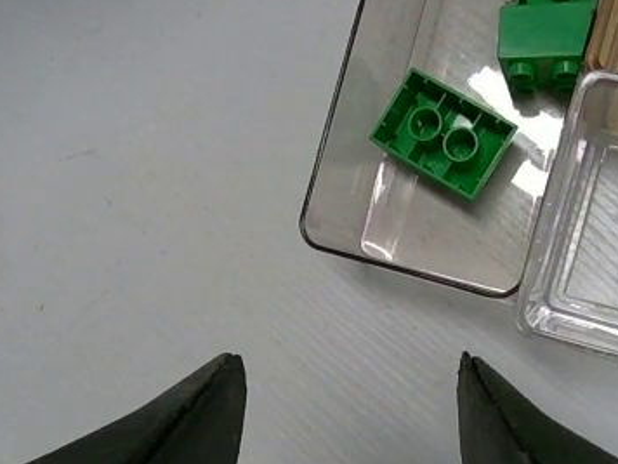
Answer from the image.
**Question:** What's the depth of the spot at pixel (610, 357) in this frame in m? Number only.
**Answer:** 0.218

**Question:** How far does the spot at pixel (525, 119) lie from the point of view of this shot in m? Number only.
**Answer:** 0.267

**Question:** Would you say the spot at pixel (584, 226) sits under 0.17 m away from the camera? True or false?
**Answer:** false

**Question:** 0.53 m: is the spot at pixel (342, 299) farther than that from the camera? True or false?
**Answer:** false

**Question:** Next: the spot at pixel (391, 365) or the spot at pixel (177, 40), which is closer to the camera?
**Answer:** spot at pixel (391, 365)

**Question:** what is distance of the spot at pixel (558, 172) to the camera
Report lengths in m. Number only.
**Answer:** 0.199

